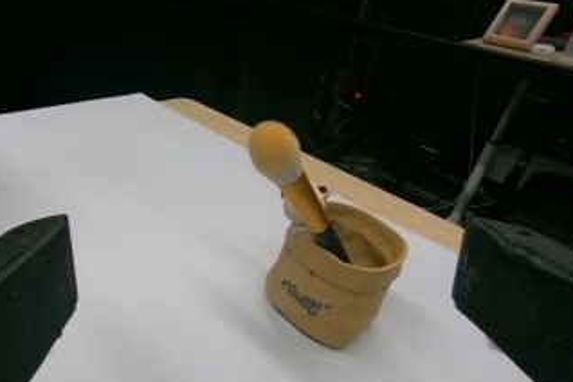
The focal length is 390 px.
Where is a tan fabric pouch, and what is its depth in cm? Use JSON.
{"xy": [327, 291], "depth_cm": 24.9}
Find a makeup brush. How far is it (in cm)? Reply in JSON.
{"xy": [274, 145], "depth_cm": 18.2}
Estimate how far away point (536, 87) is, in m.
1.27
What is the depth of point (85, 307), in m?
0.28
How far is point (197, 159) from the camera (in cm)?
49.8
